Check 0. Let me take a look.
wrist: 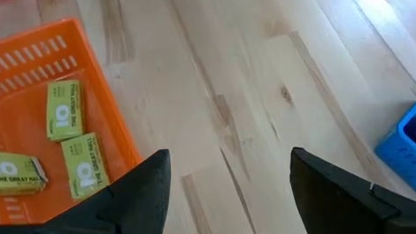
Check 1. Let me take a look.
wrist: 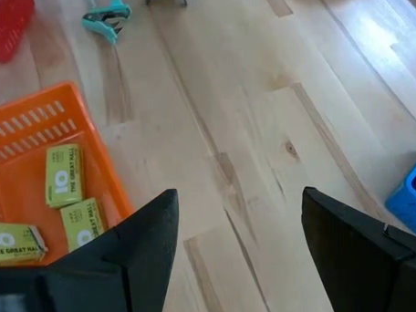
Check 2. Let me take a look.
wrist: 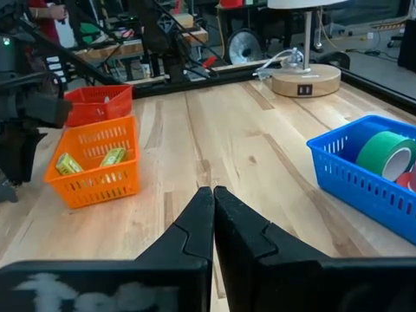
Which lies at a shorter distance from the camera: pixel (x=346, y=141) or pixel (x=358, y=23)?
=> pixel (x=346, y=141)
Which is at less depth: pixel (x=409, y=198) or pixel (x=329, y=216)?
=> pixel (x=409, y=198)
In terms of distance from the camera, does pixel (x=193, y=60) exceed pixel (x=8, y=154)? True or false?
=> true
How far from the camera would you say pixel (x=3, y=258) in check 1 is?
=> 205mm
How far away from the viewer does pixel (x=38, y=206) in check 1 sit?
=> 261mm
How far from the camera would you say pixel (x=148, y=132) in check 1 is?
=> 295mm
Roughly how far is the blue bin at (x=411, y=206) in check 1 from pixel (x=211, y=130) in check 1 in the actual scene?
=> 185mm
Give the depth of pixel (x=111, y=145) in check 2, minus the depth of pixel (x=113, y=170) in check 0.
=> 211mm
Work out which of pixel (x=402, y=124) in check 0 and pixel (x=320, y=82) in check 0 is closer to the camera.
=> pixel (x=402, y=124) in check 0
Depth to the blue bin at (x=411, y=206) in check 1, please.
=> 232mm
